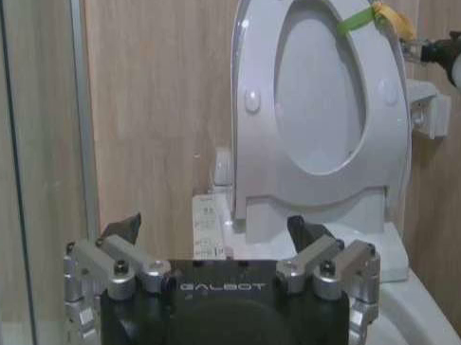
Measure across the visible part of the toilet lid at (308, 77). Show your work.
Real size ≈ 36.2 cm
Edges: (231, 78), (404, 77)
Apparent size = sqrt((404 - 231)^2 + (78 - 77)^2) = 173 px
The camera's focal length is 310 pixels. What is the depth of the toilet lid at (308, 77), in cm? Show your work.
Distance = focal length * real size / apparent size = 310 * 36.2 / 173 = 64.9 cm
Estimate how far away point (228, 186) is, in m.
0.79
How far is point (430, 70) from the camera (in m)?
0.93
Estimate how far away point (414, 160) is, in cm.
101.5
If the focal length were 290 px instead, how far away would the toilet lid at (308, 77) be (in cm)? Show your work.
Distance = focal length * real size / apparent size = 290 * 36.2 / 173 = 60.7 cm
